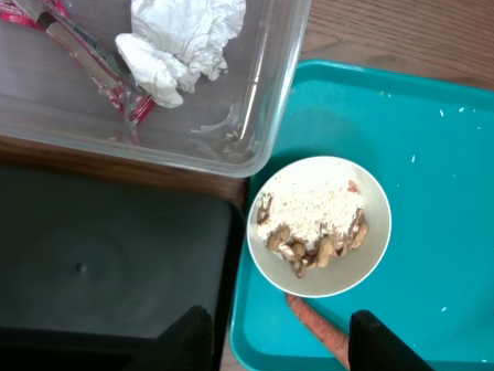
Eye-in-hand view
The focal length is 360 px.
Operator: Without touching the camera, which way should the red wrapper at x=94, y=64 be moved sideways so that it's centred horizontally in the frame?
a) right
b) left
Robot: a) right
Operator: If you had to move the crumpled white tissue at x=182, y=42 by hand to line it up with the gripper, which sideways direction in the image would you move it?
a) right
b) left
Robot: a) right
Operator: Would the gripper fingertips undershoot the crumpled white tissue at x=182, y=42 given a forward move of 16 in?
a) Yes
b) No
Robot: b) No
